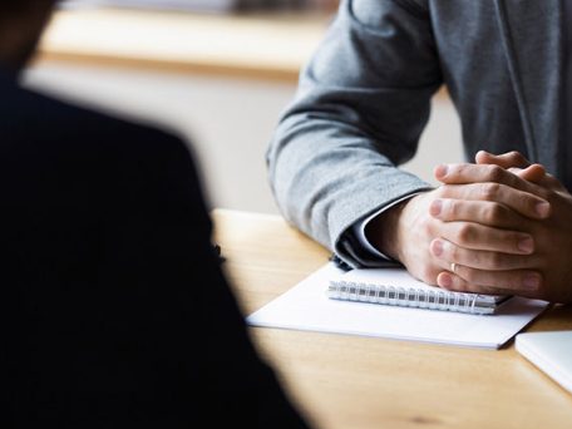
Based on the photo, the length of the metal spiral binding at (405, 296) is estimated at 11 centimetres.
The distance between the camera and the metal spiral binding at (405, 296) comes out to 135 centimetres.
